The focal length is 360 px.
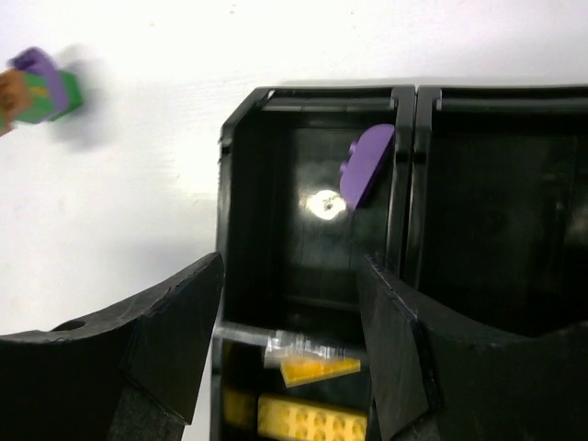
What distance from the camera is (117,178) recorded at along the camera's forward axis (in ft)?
1.152

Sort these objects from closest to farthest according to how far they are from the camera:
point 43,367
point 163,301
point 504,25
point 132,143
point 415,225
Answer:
1. point 43,367
2. point 163,301
3. point 415,225
4. point 504,25
5. point 132,143

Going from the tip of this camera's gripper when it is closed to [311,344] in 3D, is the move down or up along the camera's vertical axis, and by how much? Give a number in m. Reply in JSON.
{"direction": "down", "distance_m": 0.059}

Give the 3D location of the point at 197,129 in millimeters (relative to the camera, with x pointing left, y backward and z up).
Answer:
(94, -323, 80)

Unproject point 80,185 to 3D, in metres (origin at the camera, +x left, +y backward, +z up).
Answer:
(0.225, -0.364, 0.034)

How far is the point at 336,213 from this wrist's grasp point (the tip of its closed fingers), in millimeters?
149

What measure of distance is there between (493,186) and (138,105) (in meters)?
0.316

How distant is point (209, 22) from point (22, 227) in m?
0.300

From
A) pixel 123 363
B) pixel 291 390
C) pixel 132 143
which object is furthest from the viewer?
pixel 132 143

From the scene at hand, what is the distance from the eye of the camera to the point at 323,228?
11.68 inches

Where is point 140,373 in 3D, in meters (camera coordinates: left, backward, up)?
(0.034, -0.076, -0.033)

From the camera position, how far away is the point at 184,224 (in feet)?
1.096

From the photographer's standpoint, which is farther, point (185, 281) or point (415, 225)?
point (415, 225)

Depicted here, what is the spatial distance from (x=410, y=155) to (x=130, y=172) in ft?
0.878

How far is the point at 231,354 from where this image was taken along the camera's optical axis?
0.255 m

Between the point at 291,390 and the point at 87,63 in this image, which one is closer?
the point at 291,390

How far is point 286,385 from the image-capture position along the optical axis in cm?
31.4

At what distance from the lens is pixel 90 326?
2.95 inches

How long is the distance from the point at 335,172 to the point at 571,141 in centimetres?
16.6

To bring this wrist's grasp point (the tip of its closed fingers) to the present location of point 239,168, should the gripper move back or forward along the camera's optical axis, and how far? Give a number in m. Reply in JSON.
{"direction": "forward", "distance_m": 0.093}

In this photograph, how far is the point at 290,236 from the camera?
0.305 m

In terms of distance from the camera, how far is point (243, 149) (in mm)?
246

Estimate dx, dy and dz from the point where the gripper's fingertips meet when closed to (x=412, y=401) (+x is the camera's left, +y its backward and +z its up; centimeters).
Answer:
(-2.8, 7.5, -1.9)

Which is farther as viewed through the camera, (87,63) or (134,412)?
(87,63)

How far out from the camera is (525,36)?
0.249 m

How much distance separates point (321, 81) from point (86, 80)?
238 mm
